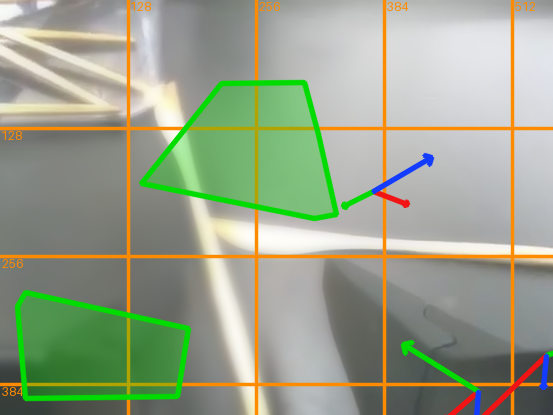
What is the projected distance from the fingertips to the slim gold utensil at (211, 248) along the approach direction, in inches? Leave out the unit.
2.6

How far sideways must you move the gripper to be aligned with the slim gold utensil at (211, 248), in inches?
0.6 to the left

